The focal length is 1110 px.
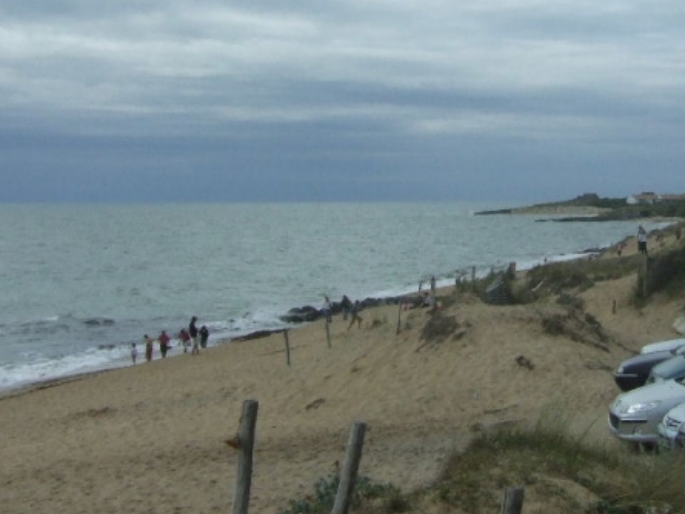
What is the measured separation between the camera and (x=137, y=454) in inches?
829

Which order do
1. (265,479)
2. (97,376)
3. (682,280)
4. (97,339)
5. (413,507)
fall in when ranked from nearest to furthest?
(413,507), (265,479), (682,280), (97,376), (97,339)

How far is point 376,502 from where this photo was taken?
8.65 meters

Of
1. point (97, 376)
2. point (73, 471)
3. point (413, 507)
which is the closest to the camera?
point (413, 507)

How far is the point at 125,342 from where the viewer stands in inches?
1913

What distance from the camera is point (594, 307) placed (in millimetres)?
33333

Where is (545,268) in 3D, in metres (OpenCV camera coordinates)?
(8.23, 0.49, 44.39)

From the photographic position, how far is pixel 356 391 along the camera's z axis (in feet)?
78.0

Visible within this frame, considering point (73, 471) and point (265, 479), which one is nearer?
point (265, 479)

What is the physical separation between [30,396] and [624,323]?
1730 cm

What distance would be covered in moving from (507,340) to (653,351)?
477cm

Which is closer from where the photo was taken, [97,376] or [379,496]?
[379,496]

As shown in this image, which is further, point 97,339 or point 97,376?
point 97,339

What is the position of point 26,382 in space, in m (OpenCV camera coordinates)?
(-10.25, 4.06, 38.29)

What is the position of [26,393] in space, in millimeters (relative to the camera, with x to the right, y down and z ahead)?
(-9332, 4018, 34899)

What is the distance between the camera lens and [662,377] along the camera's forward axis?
16276mm

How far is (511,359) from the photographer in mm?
22846

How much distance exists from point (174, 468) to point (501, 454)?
1064cm

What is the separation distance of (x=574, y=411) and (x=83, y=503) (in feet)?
25.2

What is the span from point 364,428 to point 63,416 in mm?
21834

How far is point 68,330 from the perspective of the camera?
52495 millimetres

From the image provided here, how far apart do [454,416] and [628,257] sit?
2645 cm

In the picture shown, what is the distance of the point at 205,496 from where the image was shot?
16450 mm
